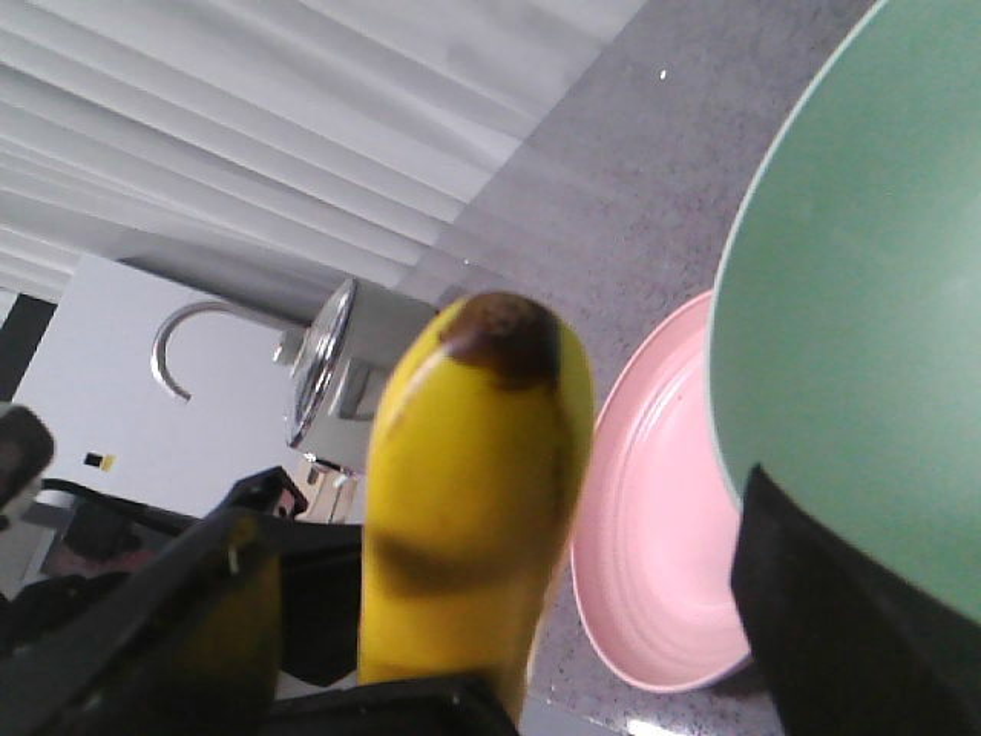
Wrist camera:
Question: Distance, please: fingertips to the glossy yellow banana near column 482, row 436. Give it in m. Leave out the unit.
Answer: 0.025

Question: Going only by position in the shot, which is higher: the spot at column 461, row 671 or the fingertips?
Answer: the fingertips

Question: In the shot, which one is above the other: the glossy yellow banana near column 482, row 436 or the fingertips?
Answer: the glossy yellow banana near column 482, row 436

